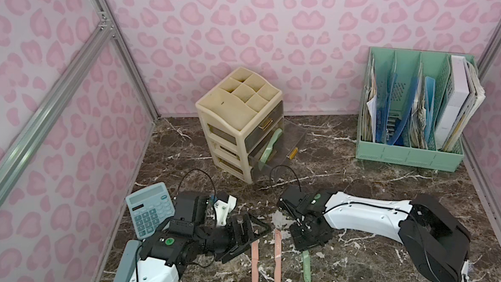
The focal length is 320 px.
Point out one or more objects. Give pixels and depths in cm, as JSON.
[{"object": "white book in rack", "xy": [465, 91], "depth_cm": 92.5}, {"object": "blue folders in rack", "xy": [385, 94], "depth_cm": 98.6}, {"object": "green file organizer rack", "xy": [414, 104], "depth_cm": 95.2}]
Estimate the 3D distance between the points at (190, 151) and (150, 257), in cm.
62.5
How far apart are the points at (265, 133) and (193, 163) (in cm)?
30.6
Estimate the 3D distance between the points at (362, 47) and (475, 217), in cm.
63.6
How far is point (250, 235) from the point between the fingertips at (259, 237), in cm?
10.5
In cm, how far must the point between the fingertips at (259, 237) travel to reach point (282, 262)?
15.4
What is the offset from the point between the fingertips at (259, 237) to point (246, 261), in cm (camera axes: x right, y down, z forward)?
-4.6, 10.0, 10.9
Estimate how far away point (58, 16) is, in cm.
78.9
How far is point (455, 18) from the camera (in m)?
0.983
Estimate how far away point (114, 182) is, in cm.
102.1
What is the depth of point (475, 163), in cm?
113.5
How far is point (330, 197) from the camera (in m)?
0.665
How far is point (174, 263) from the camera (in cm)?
53.6
